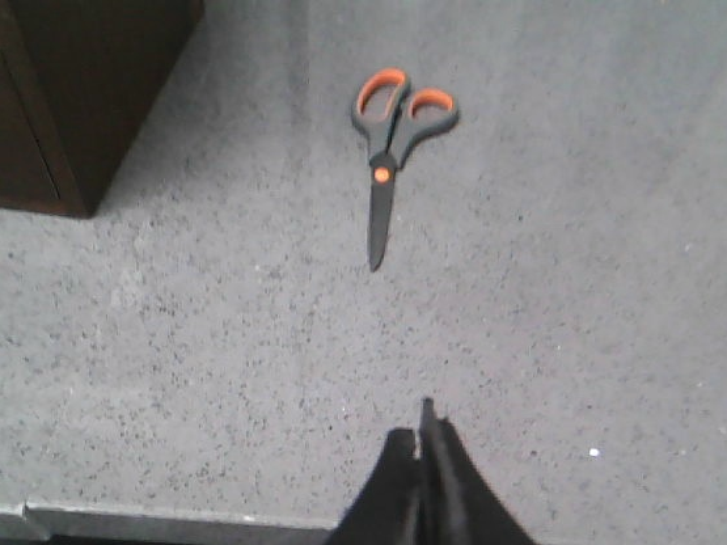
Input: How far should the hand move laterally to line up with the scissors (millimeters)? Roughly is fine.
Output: 19 millimeters to the left
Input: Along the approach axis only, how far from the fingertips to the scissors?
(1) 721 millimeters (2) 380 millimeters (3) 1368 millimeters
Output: (2)
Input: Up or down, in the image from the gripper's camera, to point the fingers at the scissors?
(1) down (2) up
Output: (2)
